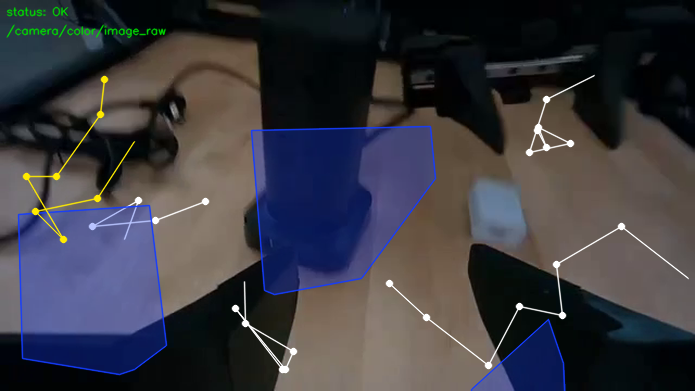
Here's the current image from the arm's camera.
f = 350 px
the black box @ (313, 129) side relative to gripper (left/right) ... left
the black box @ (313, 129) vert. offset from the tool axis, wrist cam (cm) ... 2.7 up
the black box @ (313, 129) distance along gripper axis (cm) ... 8.4
